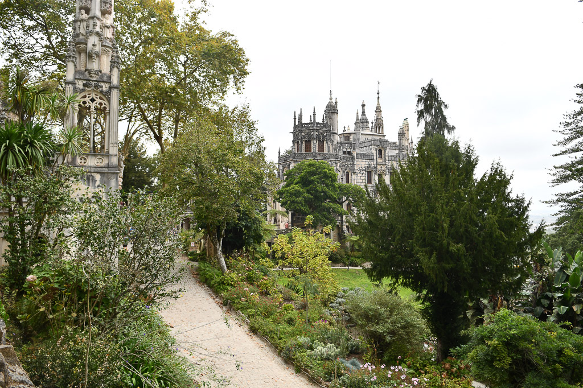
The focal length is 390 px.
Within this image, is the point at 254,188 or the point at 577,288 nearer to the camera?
the point at 577,288

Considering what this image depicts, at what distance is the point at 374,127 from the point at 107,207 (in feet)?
193

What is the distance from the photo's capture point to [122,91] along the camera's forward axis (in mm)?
19641

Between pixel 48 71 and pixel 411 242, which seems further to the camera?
pixel 48 71

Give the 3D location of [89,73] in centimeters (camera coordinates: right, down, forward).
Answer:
(-679, -407, 1324)

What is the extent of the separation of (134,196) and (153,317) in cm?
292

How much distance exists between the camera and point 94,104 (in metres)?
13.3

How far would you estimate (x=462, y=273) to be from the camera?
34.7ft

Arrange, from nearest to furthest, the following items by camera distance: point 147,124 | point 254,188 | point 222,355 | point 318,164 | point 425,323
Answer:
point 222,355
point 425,323
point 254,188
point 147,124
point 318,164

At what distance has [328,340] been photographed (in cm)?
1155

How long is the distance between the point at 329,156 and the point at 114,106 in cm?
3578

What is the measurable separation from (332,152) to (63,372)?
43.7m

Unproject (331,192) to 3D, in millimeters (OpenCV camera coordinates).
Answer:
(3935, -198, 39125)

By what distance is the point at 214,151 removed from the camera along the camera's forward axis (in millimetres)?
16469

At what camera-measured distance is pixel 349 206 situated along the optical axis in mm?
46406

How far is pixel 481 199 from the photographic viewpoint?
11.3 metres

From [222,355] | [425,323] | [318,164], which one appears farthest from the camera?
[318,164]

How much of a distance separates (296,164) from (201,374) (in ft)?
119

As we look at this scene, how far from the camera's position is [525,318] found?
7.73 metres

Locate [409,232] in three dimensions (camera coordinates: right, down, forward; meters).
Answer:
(3.40, 1.12, 11.33)

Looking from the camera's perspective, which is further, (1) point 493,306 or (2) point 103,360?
(1) point 493,306

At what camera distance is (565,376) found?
7.27 metres

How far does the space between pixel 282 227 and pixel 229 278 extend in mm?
31806
